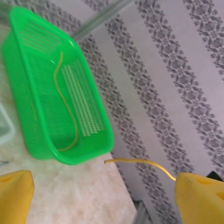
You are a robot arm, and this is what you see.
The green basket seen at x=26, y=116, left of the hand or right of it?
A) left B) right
A)
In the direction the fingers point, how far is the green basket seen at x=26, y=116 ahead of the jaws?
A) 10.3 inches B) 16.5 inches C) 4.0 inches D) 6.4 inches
A)
